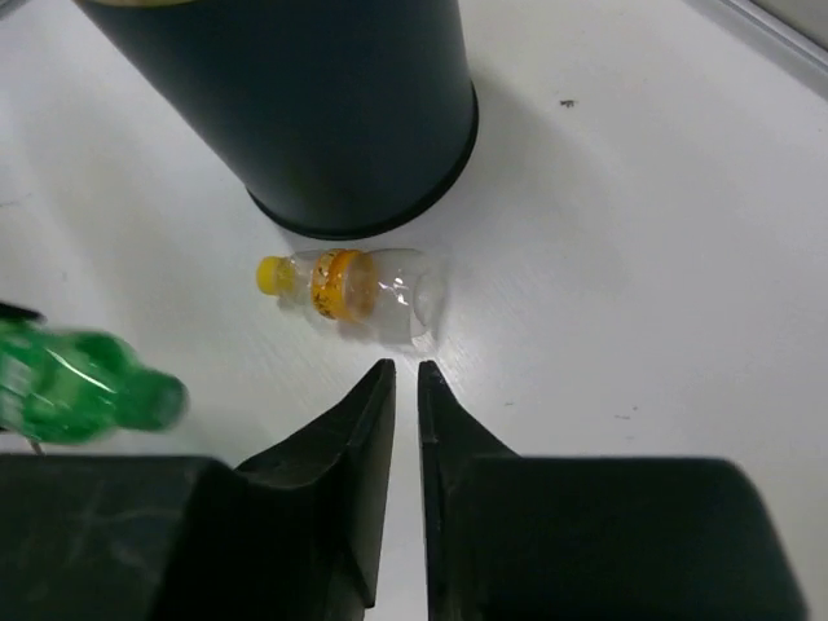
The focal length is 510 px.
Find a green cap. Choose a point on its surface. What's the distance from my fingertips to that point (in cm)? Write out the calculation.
Where the fingertips would meet: pixel (405, 372), depth ≈ 14.9 cm
Green cap: pixel (153, 397), depth ≈ 26.4 cm
Ahead = object depth - fingertip depth = 26.4 - 14.9 = 11.5 cm
Right of the fingertips ≈ -13.7 cm
Down from the fingertips ≈ 2.9 cm
Total distance = √(ahead² + right² + down²) = √(11.5² + (-13.7)² + 2.9²) = 18.1 cm
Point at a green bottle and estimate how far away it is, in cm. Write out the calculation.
Position in the image: (73, 384)
Edge pixels: (88, 440), (95, 332)
Size in the image = √((95 - 88)² + (440 - 332)²) = 108 px
Actual size ≈ 5.6 cm
Depth = focal length × actual size / size in the image = 510 × 5.6 / 108 = 26.4 cm
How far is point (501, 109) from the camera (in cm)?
46.1
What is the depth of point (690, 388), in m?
0.363
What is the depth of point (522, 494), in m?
0.032
